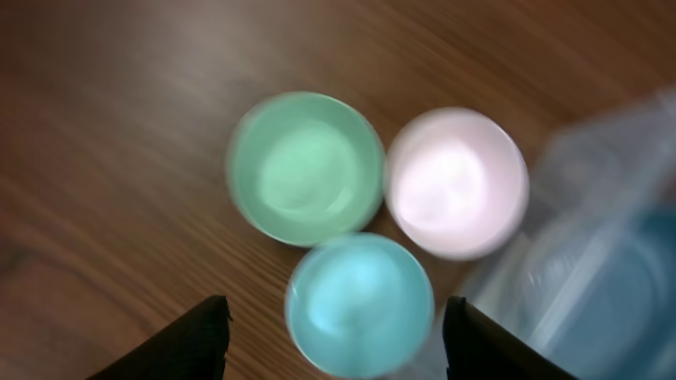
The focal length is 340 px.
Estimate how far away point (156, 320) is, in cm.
30.8
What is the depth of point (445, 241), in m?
0.284
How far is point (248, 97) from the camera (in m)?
0.309
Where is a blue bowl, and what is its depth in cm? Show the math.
Position in the image: (360, 300)
Opposite edges: (285, 305), (432, 305)
Size in the image = 432 - 285 = 147 px
Actual size ≈ 13.2 cm
Distance from the camera = focal length × actual size / size in the image = 340 × 13.2 / 147 = 30.5 cm
